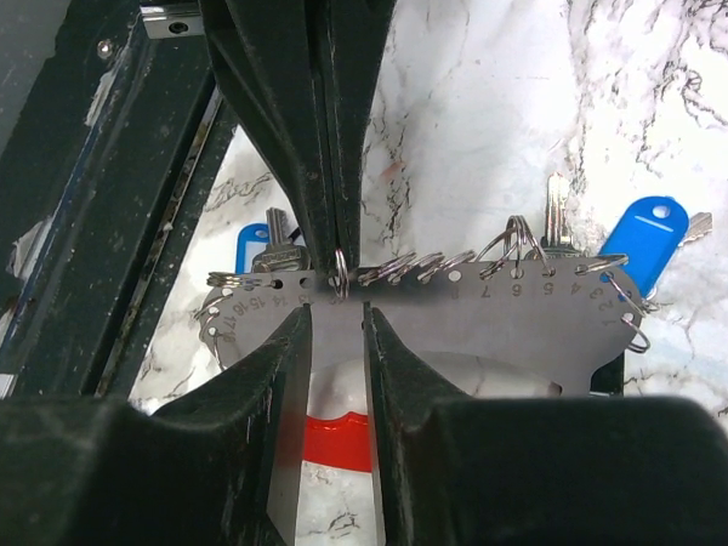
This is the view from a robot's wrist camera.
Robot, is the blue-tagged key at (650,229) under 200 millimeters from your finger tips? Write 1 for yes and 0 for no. 1
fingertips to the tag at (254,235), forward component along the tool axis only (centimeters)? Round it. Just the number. 7
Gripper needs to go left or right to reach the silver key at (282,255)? left
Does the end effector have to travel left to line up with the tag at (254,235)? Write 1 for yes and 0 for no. 1
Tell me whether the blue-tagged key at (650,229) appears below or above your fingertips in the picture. above
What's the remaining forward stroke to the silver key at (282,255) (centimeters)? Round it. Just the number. 3
